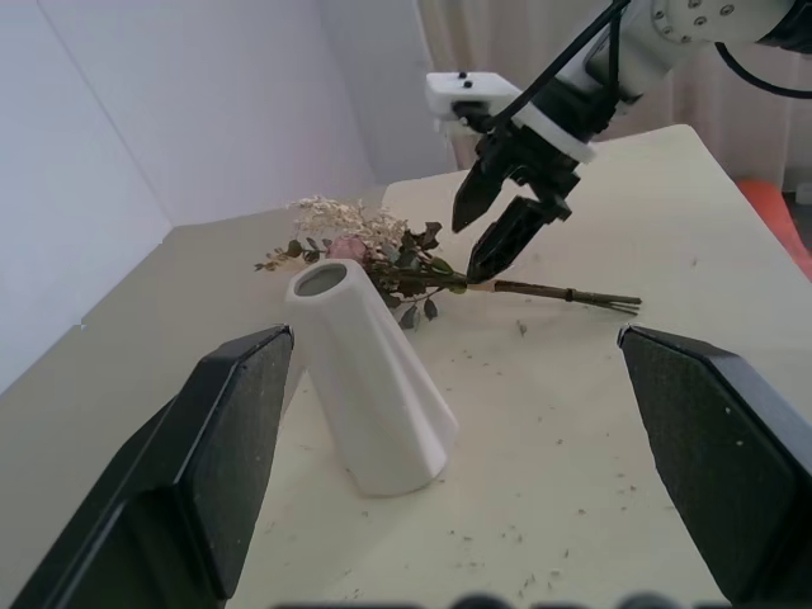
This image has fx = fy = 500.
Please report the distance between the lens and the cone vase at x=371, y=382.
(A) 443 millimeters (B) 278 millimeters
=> (B) 278 millimeters
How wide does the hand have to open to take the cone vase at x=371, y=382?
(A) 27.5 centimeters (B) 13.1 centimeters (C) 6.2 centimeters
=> (C) 6.2 centimeters
